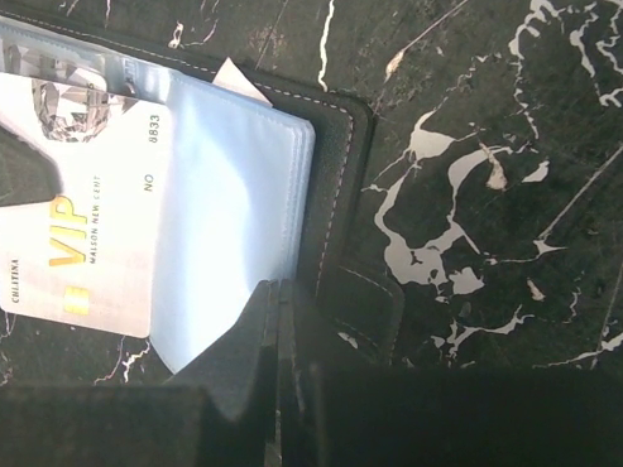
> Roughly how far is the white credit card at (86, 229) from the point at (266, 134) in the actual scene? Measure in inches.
roughly 3.0 inches
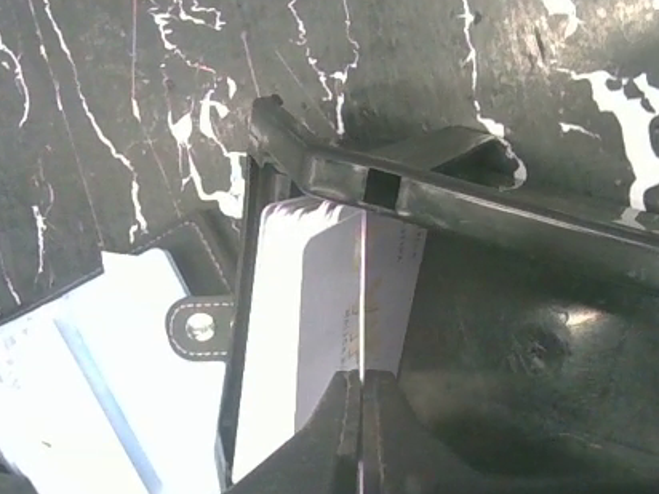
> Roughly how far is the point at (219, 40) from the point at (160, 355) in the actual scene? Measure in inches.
roughly 4.3 inches
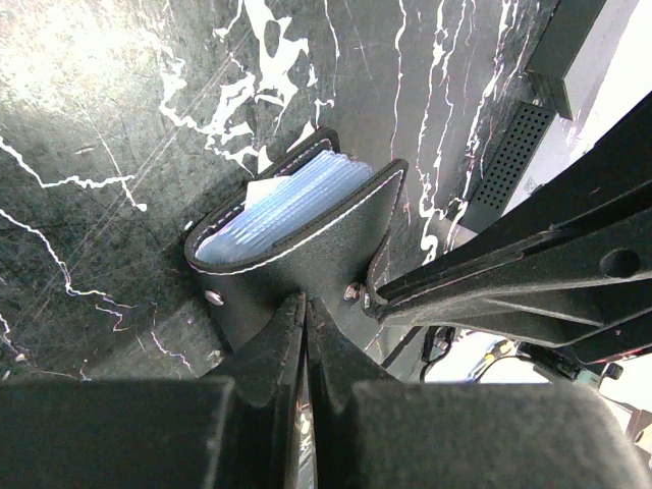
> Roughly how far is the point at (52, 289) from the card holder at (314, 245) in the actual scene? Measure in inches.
roughly 2.8 inches
